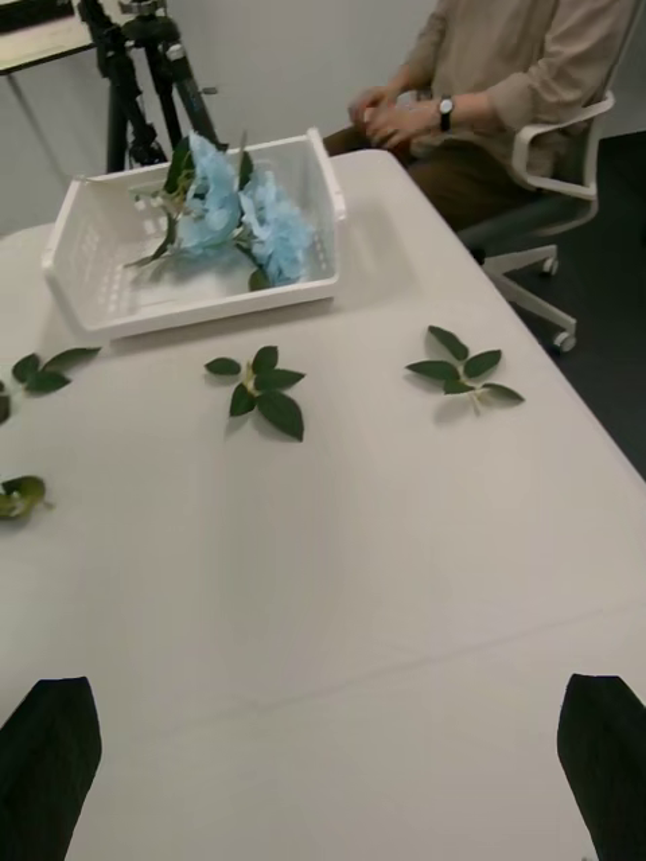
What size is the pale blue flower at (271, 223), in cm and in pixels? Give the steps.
Real size ≈ 12.8 cm
Endpoints: (247, 187), (304, 274)
Apparent size = sqrt((304 - 247)^2 + (274 - 187)^2) = 104 px
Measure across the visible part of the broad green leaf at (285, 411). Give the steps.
Real size ≈ 3.7 cm
Endpoints: (274, 426), (294, 400)
Apparent size = sqrt((294 - 274)^2 + (426 - 400)^2) = 33 px
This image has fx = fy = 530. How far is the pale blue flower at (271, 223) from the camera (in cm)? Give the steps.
Depth = focal length * real size / apparent size = 530 * 12.8 / 104 = 65.2 cm
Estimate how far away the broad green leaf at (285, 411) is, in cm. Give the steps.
Depth = focal length * real size / apparent size = 530 * 3.7 / 33 = 59.4 cm
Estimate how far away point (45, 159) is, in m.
2.01
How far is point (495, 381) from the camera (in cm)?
57.0
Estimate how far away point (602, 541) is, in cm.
44.0
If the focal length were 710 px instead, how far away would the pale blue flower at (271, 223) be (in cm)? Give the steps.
Depth = focal length * real size / apparent size = 710 * 12.8 / 104 = 87.4 cm
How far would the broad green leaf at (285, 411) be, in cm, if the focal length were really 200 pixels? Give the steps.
Depth = focal length * real size / apparent size = 200 * 3.7 / 33 = 22.4 cm
